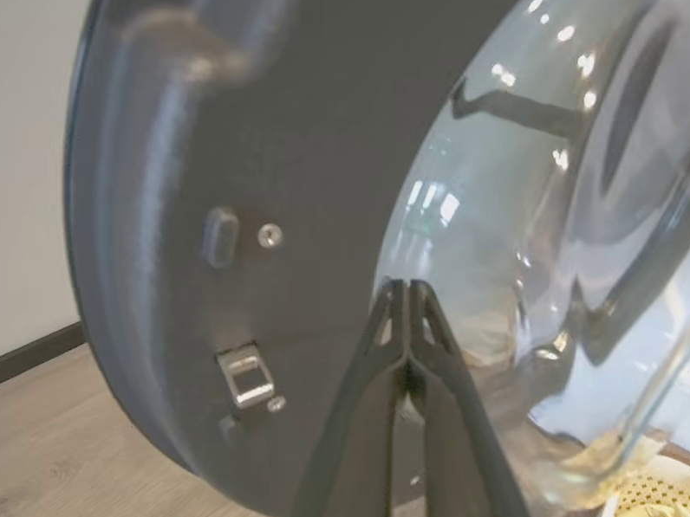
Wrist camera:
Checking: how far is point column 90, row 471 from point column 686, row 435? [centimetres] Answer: Approx. 76.5 cm
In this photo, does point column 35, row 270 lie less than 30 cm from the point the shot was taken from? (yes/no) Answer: No
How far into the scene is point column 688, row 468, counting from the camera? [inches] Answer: Approx. 17.8 in
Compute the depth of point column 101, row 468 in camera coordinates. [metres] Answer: Approx. 0.641 m
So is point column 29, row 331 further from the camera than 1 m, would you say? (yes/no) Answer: No
